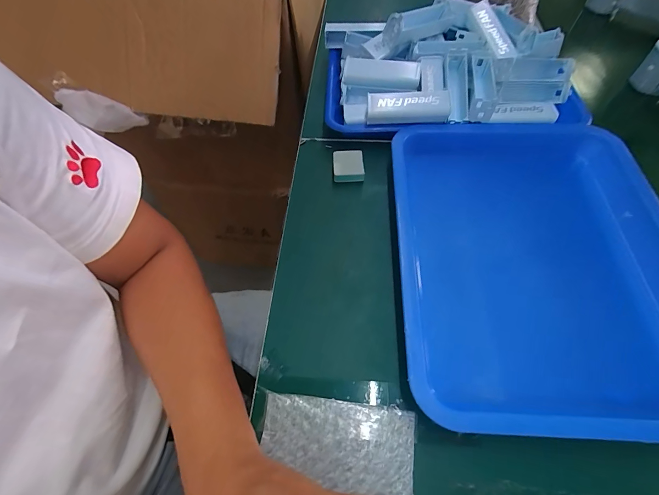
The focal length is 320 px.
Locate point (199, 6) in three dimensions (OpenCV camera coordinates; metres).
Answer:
(-0.190, -0.353, 0.476)

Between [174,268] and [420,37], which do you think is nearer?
[174,268]

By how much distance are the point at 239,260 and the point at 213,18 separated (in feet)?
2.747

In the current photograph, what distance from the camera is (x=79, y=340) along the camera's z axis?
0.262 meters

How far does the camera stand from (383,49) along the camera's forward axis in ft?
1.520

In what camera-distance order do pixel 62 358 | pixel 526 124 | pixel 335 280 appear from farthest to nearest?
pixel 526 124
pixel 335 280
pixel 62 358

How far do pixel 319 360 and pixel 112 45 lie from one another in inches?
21.90

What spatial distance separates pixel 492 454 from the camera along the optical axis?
0.829 feet

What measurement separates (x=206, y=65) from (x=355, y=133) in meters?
0.272

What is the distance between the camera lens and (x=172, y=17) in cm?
48.3

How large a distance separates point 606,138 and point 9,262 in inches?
22.43

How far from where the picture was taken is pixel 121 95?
505 millimetres

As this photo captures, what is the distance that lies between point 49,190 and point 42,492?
225 mm

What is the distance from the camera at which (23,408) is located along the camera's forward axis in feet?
0.754

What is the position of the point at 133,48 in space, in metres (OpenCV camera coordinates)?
(-0.298, -0.302, 0.493)

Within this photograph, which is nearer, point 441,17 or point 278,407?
point 278,407

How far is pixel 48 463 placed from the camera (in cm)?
24.6

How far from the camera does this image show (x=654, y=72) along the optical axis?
45.9 centimetres

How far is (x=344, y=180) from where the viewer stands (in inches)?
16.01

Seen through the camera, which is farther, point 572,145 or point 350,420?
point 572,145

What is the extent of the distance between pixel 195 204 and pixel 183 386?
73.3 cm

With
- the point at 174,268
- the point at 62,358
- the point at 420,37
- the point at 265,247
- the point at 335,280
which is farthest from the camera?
the point at 265,247

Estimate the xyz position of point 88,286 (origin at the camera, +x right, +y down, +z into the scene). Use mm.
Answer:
(-197, 32, 265)
